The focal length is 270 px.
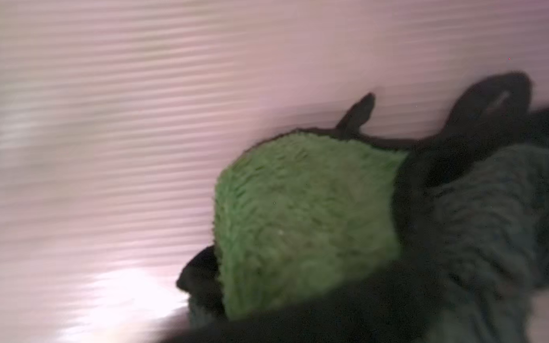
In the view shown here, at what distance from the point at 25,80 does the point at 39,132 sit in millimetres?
20

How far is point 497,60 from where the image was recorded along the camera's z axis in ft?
0.357

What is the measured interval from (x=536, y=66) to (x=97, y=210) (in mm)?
180

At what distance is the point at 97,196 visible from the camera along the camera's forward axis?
0.341 ft

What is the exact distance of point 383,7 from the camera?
107 millimetres

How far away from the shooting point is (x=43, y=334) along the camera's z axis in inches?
4.09

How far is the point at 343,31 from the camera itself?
0.107 metres

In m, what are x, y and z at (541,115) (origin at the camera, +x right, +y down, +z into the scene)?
(0.102, -0.020, 0.110)

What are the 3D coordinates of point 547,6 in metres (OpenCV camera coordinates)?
(0.102, -0.058, 0.109)

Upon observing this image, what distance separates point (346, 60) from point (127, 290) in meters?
0.124

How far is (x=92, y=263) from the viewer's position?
10.4cm

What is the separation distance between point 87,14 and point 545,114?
0.597 ft

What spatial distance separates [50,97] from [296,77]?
0.099 m

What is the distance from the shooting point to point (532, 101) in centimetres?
11.0

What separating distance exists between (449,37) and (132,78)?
124 mm

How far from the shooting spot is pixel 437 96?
4.27 inches

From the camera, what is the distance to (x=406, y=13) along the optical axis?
0.352ft

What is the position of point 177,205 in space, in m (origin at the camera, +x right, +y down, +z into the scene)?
(-0.040, 0.013, 0.105)
